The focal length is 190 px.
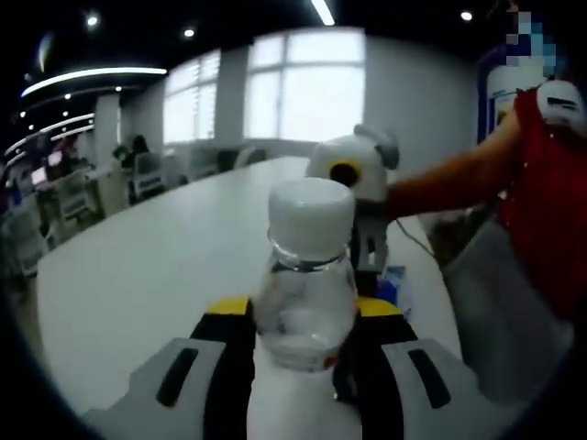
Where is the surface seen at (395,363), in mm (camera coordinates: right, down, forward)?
(32, 50, 46)

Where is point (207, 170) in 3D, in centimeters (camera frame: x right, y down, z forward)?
(-129.4, -61.5, 242.0)

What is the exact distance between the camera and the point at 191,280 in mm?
347

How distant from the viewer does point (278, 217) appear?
0.221 feet

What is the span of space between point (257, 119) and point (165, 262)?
9.146 ft

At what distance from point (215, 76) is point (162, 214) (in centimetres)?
323.0

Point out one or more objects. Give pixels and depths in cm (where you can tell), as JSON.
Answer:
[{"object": "table", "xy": [138, 275]}, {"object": "bottle", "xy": [305, 275], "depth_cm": 7.2}]

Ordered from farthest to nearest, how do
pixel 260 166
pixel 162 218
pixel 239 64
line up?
pixel 239 64
pixel 260 166
pixel 162 218

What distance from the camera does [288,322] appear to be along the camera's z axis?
7.6 centimetres

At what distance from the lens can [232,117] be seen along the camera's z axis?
272.9 cm

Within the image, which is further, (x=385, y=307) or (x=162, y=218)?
(x=162, y=218)

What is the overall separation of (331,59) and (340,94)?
56.4 cm

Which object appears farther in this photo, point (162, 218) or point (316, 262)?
point (162, 218)

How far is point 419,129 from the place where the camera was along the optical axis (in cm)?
194.1

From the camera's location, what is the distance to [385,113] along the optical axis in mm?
2031

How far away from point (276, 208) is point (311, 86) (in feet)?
9.125

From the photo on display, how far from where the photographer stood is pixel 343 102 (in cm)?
218.7

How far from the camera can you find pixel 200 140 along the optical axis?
309.1 centimetres
